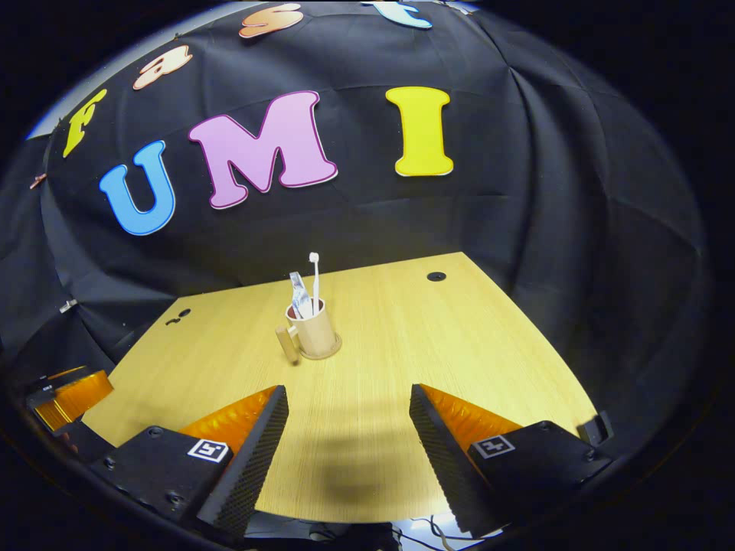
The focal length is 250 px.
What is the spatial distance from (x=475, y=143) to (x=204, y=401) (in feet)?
3.135

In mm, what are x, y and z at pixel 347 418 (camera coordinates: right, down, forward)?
(-23, 236, 302)

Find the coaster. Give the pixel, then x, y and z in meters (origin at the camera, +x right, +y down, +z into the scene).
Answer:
[329, 353], at (-0.070, 0.170, 0.443)

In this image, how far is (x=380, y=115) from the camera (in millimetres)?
492

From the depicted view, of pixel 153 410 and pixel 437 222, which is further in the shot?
pixel 437 222

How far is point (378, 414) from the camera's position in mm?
303

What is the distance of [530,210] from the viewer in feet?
2.066

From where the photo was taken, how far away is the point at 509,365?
335mm

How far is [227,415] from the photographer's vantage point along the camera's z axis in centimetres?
9.1

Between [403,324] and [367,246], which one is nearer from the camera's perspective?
[403,324]

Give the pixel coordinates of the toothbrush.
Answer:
(315, 279)

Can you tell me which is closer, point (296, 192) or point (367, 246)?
point (296, 192)

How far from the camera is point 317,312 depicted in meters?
0.423

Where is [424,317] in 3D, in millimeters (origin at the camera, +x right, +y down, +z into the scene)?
(121, 100, 500)

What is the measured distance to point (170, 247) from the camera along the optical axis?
60.8cm

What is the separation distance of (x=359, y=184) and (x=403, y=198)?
12.9 centimetres

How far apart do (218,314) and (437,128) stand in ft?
2.839

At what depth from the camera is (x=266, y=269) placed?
74.4cm

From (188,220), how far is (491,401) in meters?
0.860
